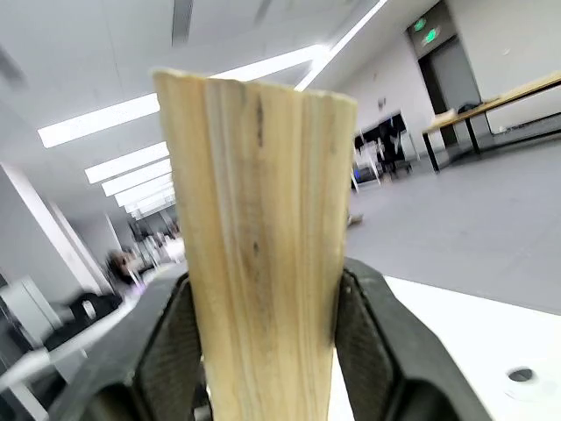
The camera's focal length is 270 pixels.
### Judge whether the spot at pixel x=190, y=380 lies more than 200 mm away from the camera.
No

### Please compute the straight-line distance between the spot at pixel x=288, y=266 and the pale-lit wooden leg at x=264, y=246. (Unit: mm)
Around 9 mm

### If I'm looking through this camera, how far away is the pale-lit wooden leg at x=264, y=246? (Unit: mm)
Around 68 mm

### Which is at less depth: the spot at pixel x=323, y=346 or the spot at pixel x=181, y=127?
The spot at pixel x=181, y=127

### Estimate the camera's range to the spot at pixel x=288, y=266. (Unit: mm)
Around 70 mm

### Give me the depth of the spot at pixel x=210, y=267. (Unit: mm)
Around 70 mm

